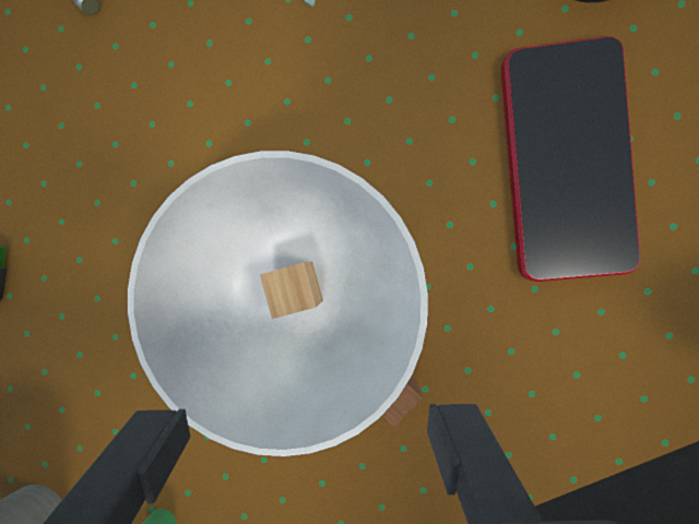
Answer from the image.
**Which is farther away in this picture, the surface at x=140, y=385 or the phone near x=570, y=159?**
the surface at x=140, y=385

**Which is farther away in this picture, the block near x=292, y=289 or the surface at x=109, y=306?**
the surface at x=109, y=306

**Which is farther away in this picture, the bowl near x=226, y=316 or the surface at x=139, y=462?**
the bowl near x=226, y=316

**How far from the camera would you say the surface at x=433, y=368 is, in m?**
~0.199 m

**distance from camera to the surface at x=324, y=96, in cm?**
~20.1 cm

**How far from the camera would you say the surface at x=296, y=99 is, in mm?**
~203 mm

